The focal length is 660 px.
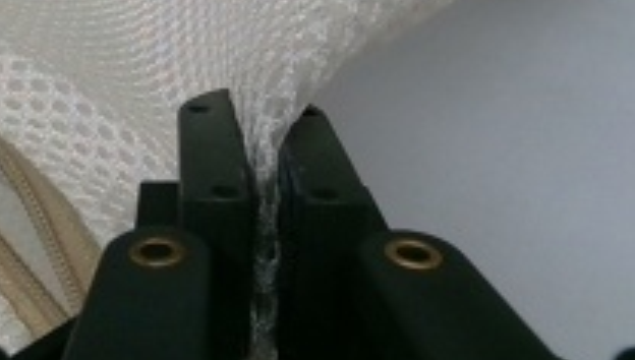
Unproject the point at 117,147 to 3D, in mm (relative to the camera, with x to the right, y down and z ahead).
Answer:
(-33, -5, 107)

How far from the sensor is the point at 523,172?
18.4 centimetres

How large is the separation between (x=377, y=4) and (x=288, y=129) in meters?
0.030

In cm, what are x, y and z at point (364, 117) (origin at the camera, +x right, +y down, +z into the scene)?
(1.2, -1.8, 19.2)

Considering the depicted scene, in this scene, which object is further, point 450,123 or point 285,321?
point 450,123

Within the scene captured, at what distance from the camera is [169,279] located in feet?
0.217

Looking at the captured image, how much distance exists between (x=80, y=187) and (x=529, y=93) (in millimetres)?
135

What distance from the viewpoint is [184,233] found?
7.3 cm

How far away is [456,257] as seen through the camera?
0.246ft

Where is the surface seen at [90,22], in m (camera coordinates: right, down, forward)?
(-0.060, -0.042, 0.167)

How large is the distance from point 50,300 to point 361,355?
0.188 feet

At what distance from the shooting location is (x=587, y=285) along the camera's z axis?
0.170 m

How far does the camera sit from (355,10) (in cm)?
11.0

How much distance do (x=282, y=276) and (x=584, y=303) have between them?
4.13 inches

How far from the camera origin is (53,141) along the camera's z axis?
10.8 centimetres

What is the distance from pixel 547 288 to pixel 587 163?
3.8cm

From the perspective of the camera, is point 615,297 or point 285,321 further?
point 615,297

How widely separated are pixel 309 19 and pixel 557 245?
94 millimetres

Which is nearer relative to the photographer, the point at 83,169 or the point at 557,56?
the point at 83,169

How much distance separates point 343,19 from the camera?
11.0cm

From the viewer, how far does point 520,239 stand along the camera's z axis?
0.175 metres
